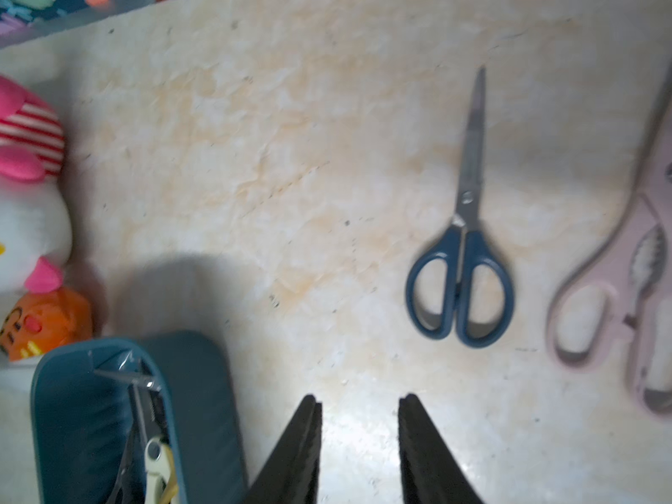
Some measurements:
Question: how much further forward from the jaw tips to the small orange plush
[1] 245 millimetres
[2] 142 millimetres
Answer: 2

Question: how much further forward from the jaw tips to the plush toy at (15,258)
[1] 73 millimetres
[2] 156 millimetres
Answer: 2

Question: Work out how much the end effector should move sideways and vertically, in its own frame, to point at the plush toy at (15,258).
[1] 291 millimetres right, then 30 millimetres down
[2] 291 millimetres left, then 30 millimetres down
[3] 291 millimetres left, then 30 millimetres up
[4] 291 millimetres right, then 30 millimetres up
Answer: 2

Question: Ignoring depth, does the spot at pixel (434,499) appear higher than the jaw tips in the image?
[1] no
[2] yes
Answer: 1

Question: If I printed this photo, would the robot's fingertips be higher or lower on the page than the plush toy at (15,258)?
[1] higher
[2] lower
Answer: 2

